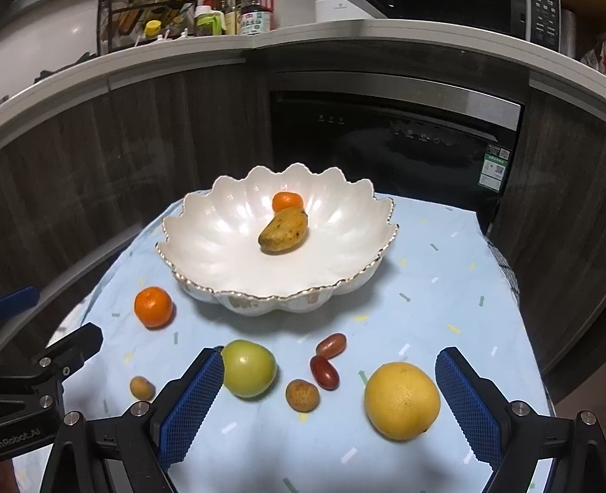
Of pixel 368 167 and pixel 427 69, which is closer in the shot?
pixel 427 69

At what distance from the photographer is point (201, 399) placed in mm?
85

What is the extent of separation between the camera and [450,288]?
0.290 meters

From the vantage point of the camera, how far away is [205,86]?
554mm

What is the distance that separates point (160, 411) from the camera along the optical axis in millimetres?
66

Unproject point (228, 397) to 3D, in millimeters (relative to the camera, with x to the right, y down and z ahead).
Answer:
(-66, 126, 206)

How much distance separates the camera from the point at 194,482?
14.0cm

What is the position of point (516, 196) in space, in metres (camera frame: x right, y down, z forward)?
(0.383, -0.102, 0.392)

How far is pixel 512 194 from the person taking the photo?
0.396 metres

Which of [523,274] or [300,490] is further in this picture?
[523,274]

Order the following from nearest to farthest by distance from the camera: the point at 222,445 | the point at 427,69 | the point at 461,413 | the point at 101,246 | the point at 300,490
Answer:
the point at 461,413 → the point at 300,490 → the point at 222,445 → the point at 427,69 → the point at 101,246

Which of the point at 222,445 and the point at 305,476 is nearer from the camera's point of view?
the point at 305,476

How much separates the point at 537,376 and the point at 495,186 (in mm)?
362

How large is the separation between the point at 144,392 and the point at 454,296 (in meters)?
0.335

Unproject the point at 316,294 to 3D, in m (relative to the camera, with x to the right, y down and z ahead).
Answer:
(0.011, 0.038, 0.217)

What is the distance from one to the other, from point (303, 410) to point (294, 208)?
0.826 ft

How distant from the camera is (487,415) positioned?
56 mm

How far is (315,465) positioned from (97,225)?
0.595m

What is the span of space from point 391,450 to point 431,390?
0.061 meters

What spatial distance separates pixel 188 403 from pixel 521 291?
2.079ft

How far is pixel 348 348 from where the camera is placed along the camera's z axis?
0.242 meters

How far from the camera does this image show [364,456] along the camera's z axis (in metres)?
0.158

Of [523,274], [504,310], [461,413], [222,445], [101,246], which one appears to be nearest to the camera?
[461,413]
